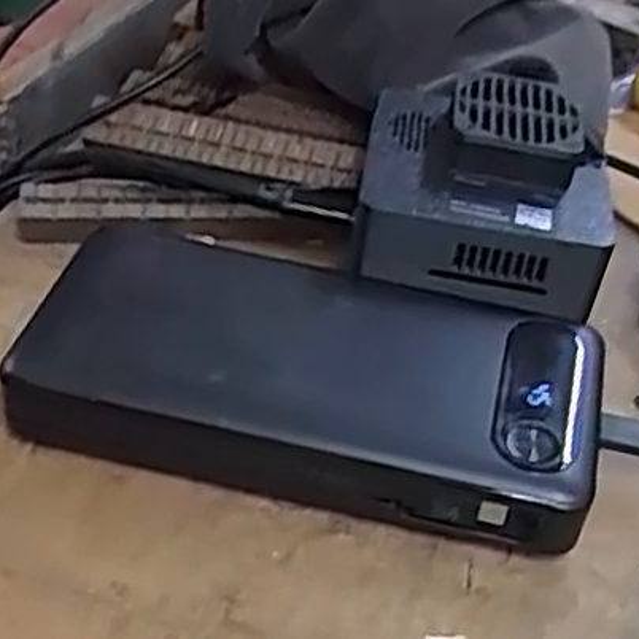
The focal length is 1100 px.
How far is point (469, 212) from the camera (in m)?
0.315
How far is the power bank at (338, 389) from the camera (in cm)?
30.0
